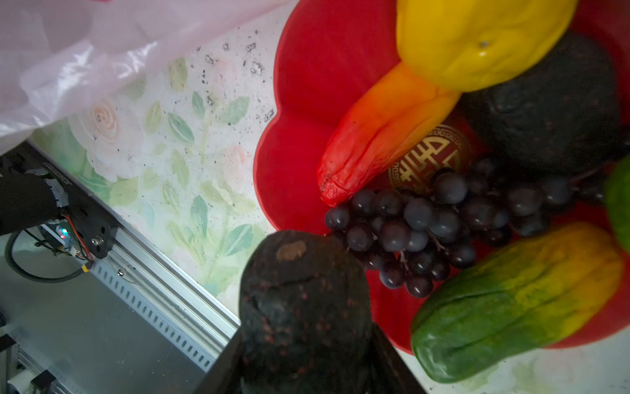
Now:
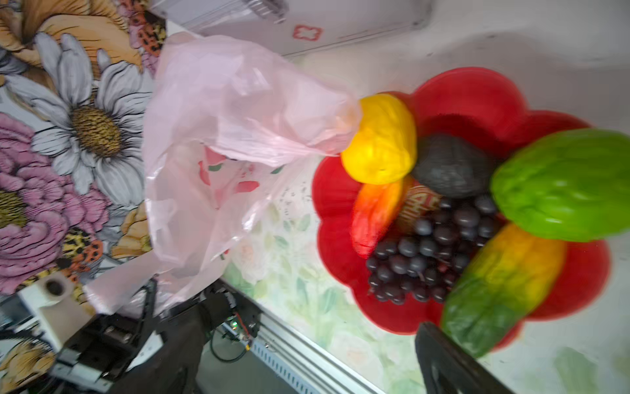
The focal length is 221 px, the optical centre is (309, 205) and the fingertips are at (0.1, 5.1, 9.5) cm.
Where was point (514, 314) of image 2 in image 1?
[530, 347]
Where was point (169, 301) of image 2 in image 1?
out of view
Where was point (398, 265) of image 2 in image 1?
[394, 238]
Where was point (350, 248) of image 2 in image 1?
[311, 180]
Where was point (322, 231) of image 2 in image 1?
[271, 135]
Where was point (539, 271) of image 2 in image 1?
[587, 306]
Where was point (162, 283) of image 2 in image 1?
out of view
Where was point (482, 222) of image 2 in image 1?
[535, 214]
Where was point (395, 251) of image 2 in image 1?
[396, 213]
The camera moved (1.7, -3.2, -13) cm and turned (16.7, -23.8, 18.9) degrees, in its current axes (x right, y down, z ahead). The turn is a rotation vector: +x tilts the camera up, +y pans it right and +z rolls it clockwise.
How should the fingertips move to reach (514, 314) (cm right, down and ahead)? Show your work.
Match in image 1: (530, 347)
Lens distortion: small
Without the rotation = (530, 347) rotated by (-16.7, 23.8, -18.9) degrees = (1343, 503)
Disparity in x = 1343 - 514 = 829 px
Pixels from centre = 1343 - 309 = 1034 px
Depth = (focal length · move right - pixels from centre · move ahead) / disparity = (221 · 1.7 - 1034 · (-13)) / 829 = (375.7 - (-13442)) / 829 = 13817.7 / 829 = 16.7 cm
Right of the camera ≈ 15.6 cm
Down from the camera ≈ 7.6 cm
Offset = (right, down, depth) - fingertips = (15.6, 7.6, 16.7) - (0.1, 5.1, 9.5) = (15.5, 2.5, 7.2) cm
Between the fingers? no
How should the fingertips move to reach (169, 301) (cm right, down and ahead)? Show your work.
Match in image 1: out of view, so can't triangulate
Estimated depth ≈ 28.1 cm
Right of the camera ≈ -17.9 cm
Down from the camera ≈ 11.3 cm
Offset = (right, down, depth) - fingertips = (-17.9, 11.3, 28.1) - (0.1, 5.1, 9.5) = (-18.0, 6.2, 18.6) cm
Between the fingers? no
